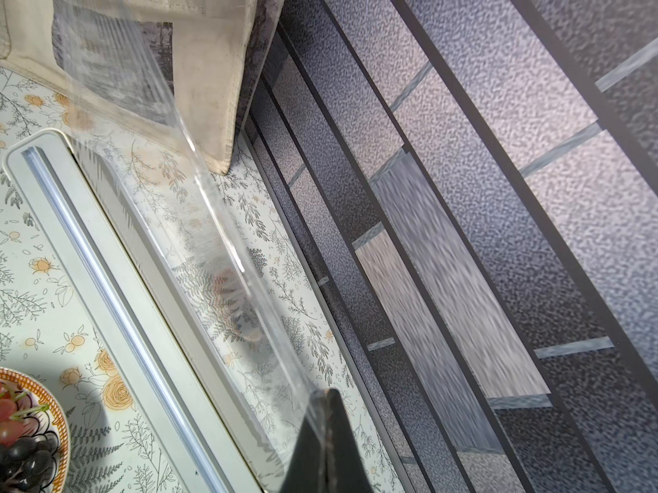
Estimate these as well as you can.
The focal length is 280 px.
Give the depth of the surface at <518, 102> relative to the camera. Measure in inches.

approx. 12.3 in

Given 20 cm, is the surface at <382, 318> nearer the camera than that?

no

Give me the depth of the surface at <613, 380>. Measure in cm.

approx. 31.3 cm

